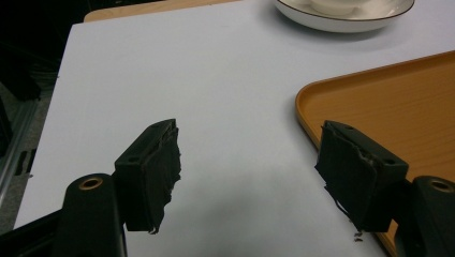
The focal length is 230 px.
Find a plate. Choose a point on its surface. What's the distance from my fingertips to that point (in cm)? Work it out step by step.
Where the fingertips would meet: at (247, 144), depth ≈ 11.4 cm
Plate: at (365, 23), depth ≈ 25.6 cm
Forward = object depth − fingertip depth = 25.6 − 11.4 = 14.2 cm
Right of the fingertips ≈ 14.3 cm
Down from the fingertips ≈ -12.5 cm
Distance = √(forward² + right² + down²) = √(14.2² + 14.3² + (-12.5)²) = 23.7 cm
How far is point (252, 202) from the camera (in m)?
0.153
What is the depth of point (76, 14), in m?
1.131
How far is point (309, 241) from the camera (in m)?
0.137
